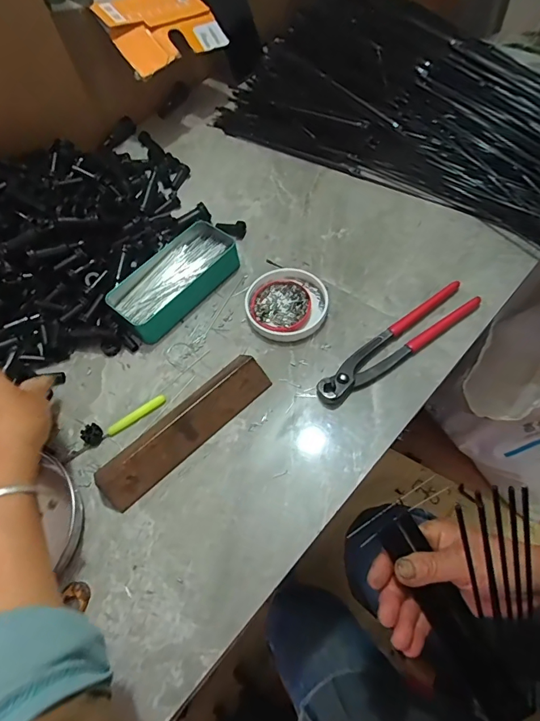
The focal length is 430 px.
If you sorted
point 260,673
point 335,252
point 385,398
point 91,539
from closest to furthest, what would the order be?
point 91,539, point 385,398, point 335,252, point 260,673

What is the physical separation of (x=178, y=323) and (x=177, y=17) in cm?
49.0

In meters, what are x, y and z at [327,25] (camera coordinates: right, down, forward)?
(0.088, -0.511, 0.663)

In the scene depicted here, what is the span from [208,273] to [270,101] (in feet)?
1.072

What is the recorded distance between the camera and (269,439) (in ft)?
1.357

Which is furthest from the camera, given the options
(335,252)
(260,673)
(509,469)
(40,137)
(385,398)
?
(509,469)

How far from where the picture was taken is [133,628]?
0.348 m

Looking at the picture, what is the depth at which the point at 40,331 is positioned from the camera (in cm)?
49.5

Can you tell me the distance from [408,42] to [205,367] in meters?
0.562

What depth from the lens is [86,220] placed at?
53.2 centimetres

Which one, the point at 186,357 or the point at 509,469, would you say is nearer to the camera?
the point at 186,357

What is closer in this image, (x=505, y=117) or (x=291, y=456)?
(x=291, y=456)

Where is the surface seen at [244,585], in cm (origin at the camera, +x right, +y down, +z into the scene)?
(-2.1, 18.3, 35.3)

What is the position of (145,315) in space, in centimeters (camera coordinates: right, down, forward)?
(-13.8, -5.0, 48.1)

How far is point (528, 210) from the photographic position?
20.65 inches

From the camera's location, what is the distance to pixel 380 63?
1.959 feet

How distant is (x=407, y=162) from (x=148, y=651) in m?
0.621

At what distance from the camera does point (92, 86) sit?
630mm

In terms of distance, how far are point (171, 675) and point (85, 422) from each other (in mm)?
236

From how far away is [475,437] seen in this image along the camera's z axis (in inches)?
43.82

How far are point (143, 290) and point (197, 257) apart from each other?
7.7 centimetres

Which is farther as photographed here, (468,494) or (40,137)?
(468,494)

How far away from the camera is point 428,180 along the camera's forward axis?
572mm
